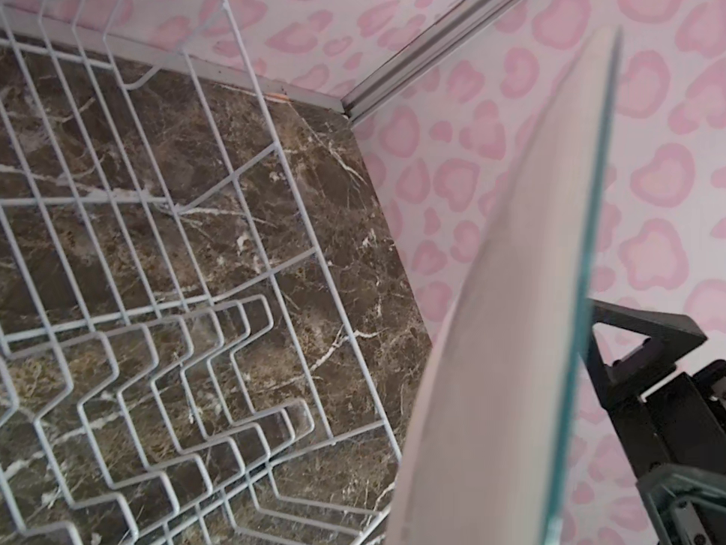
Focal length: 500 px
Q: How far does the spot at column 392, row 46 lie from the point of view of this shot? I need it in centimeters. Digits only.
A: 75.2
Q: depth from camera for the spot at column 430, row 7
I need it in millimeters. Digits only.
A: 704
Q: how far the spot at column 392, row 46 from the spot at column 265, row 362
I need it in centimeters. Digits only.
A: 47.8
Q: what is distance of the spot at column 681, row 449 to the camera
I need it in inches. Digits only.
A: 9.8
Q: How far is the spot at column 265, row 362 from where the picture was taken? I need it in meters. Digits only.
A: 0.489
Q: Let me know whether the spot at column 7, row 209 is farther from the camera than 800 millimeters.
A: No
